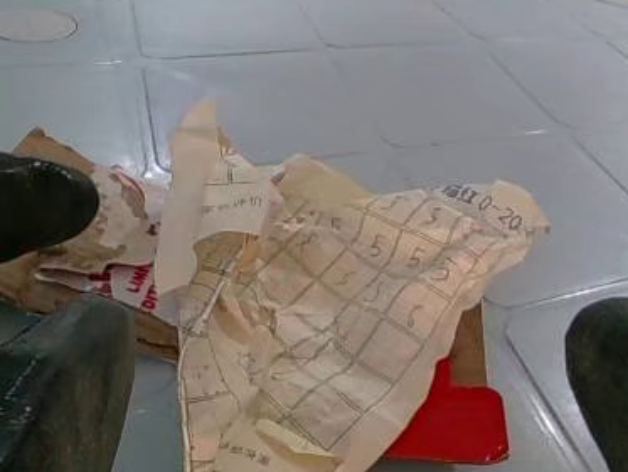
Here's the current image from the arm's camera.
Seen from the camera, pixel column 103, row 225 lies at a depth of 0.22 metres.
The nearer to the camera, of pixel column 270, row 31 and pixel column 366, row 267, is pixel column 366, row 267.
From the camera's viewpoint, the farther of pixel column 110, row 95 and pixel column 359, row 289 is pixel column 110, row 95.
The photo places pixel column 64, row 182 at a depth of 0.20 metres.
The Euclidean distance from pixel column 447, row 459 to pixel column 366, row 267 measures 0.06 metres.
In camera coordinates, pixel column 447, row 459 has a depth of 0.17 metres.
